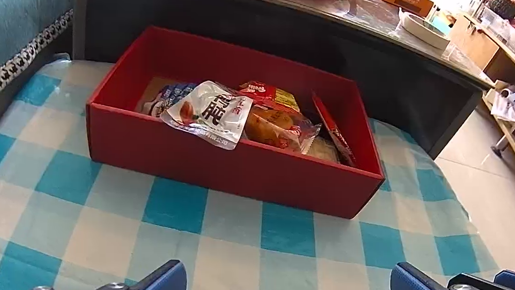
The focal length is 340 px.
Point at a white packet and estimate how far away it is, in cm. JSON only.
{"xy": [212, 112], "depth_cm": 28.7}
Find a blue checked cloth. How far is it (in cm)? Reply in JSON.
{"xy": [284, 282], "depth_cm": 29.0}
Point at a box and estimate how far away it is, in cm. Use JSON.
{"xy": [131, 139], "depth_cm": 27.7}
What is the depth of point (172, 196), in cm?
30.5
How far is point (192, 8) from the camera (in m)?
0.36
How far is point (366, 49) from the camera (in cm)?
42.8
